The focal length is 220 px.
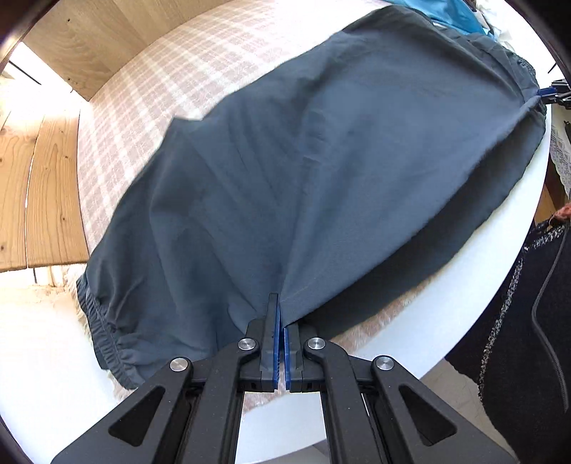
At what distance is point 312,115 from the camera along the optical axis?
0.160 metres

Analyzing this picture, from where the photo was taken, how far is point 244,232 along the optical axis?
157mm

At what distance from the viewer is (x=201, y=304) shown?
155mm

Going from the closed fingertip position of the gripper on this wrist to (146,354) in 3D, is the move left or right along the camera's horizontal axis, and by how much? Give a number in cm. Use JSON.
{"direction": "left", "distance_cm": 12.4}

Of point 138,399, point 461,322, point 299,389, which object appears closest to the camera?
point 138,399

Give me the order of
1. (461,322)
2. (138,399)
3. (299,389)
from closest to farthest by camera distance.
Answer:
(138,399) < (299,389) < (461,322)

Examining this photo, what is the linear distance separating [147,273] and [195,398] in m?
0.143

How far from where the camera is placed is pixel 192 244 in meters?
0.162

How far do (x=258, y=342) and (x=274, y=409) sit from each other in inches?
4.18

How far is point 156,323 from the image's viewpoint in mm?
163

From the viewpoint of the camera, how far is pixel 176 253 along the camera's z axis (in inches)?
6.22

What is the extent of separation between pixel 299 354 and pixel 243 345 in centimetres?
2.3

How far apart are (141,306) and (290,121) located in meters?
0.210

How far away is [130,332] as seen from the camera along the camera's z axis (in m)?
0.162

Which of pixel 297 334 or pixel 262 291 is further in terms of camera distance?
pixel 262 291

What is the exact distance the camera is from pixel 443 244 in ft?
0.466

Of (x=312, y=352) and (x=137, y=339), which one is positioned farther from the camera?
(x=137, y=339)

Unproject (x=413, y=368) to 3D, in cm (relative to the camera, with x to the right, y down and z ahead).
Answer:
(11.0, 10.6, 13.6)

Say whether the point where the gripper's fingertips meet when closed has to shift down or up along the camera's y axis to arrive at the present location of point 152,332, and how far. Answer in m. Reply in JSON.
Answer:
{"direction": "down", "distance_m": 0.047}

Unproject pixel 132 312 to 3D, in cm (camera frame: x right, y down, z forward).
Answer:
(-14.1, 6.6, 16.4)

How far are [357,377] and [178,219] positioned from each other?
164mm

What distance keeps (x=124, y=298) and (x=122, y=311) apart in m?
0.013

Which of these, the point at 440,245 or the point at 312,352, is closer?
the point at 312,352

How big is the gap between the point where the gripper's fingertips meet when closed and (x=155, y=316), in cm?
12.1

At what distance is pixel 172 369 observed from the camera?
0.065m

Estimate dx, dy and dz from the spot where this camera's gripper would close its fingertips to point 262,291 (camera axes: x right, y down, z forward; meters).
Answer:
(-0.013, 0.000, 0.022)

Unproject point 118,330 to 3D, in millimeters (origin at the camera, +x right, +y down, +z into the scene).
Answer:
(-163, 89, 160)
